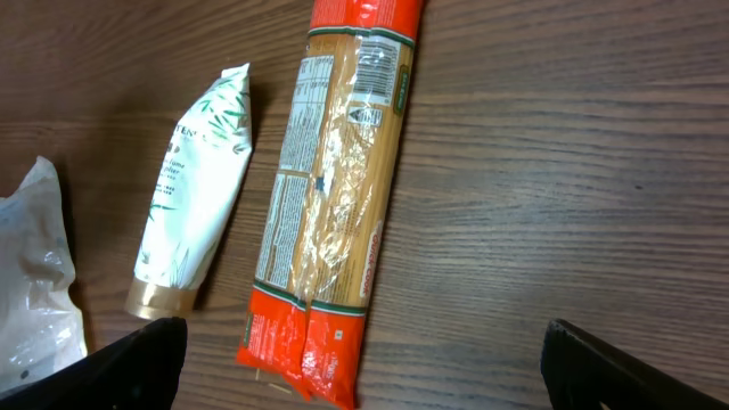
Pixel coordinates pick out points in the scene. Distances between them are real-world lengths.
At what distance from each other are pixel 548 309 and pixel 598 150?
3.82 inches

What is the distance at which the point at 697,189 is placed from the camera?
0.639 ft

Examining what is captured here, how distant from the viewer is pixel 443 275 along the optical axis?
0.238 m

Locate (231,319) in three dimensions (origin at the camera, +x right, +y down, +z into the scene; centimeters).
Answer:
(-10.4, 9.3, 29.6)

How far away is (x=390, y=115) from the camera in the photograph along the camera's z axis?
243 mm

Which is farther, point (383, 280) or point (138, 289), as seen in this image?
point (138, 289)

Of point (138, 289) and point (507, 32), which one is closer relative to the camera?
point (507, 32)

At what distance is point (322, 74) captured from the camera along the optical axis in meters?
0.250

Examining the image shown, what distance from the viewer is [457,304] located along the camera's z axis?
23.2cm

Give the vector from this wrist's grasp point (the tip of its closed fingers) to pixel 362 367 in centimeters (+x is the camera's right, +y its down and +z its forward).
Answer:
(0.1, 7.6, 15.4)

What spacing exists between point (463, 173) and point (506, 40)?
94mm

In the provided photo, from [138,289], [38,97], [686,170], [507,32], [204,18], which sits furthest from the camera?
[38,97]

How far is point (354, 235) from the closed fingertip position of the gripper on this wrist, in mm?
143

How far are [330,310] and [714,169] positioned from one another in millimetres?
226

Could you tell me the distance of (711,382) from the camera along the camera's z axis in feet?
0.596

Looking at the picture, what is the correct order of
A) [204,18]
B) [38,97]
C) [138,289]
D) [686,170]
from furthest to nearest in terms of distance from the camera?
1. [38,97]
2. [204,18]
3. [138,289]
4. [686,170]

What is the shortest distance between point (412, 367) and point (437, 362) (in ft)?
0.055

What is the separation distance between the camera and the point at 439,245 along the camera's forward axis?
242 mm

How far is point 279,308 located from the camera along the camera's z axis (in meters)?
0.242

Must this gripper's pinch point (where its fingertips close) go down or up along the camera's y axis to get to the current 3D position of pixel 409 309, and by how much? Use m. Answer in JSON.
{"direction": "down", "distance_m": 0.035}

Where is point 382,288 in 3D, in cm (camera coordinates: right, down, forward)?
(1.4, 5.8, 25.2)

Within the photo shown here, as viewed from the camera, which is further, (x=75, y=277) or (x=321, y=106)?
(x=75, y=277)

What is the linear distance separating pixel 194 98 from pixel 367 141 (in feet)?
0.672

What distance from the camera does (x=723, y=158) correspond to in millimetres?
193

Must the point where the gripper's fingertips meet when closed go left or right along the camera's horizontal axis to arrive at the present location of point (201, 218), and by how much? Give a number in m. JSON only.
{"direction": "left", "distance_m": 0.125}

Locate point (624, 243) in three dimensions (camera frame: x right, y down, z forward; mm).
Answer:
(147, 22, 203)

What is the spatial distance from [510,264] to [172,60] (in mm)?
364
